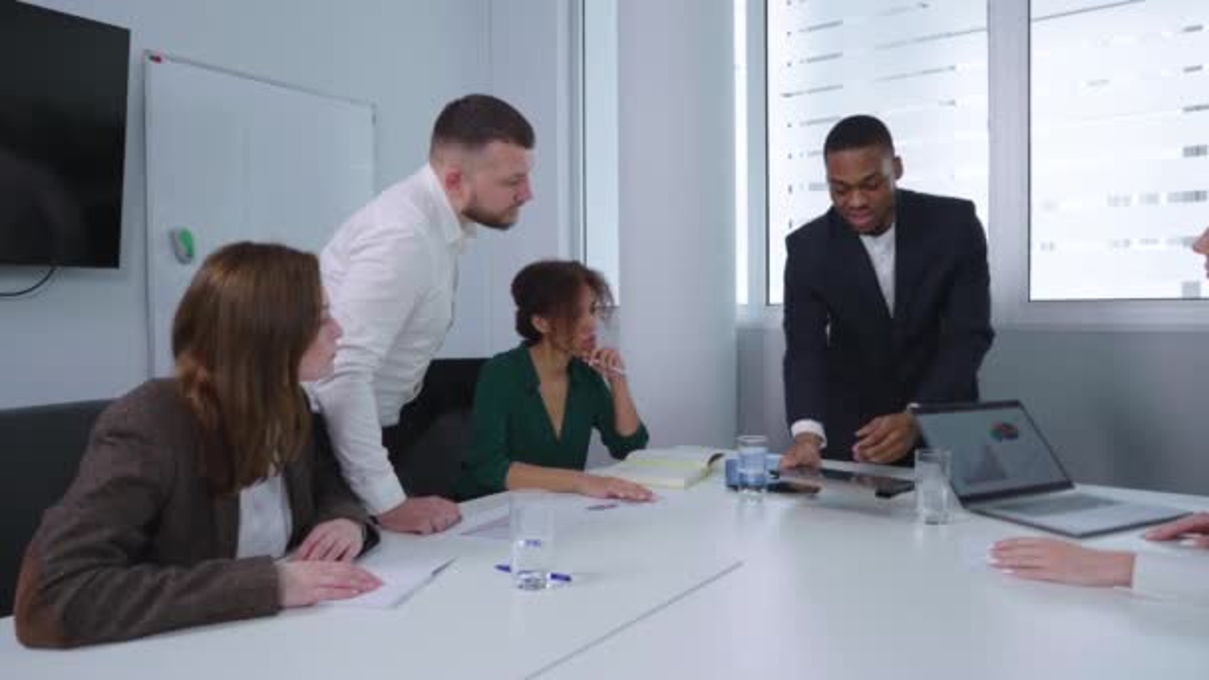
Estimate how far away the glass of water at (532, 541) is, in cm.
128.9
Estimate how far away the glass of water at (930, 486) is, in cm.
167.5
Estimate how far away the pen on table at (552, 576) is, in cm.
128.7
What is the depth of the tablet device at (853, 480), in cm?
173.3
